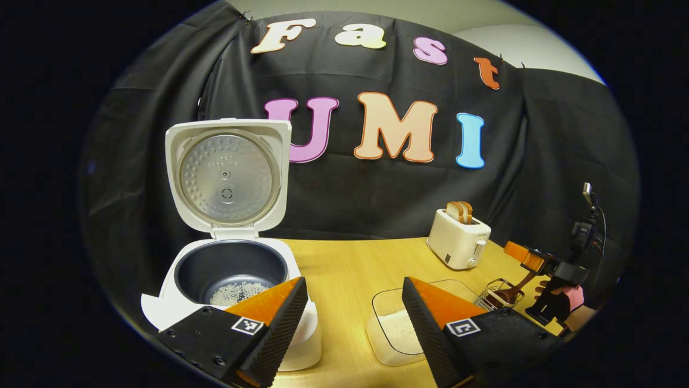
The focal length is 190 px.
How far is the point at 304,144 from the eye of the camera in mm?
704

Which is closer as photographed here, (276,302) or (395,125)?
(276,302)

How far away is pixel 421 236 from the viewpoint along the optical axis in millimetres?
791

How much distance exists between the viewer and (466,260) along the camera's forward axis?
0.447 m

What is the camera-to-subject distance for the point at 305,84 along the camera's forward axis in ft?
2.093

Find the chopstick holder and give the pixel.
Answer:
[495,295]

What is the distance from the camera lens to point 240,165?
0.291 metres

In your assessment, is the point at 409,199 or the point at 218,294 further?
the point at 409,199

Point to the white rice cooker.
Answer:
(238, 289)

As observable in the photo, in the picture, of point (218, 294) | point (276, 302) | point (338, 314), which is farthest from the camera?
point (338, 314)

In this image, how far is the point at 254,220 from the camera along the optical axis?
13.31 inches

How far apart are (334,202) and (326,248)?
0.719 feet

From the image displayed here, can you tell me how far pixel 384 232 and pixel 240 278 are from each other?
617 millimetres

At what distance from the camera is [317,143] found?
0.691 m

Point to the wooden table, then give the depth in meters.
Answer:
(346,267), 0.509 meters

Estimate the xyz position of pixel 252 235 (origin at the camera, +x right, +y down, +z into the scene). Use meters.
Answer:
(-0.187, 0.092, 0.344)

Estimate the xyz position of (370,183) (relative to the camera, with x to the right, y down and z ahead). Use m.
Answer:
(0.101, -0.048, 0.733)

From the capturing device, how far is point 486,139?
0.663 meters

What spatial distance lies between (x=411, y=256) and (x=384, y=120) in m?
0.558

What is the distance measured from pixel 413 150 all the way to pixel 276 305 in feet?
2.364
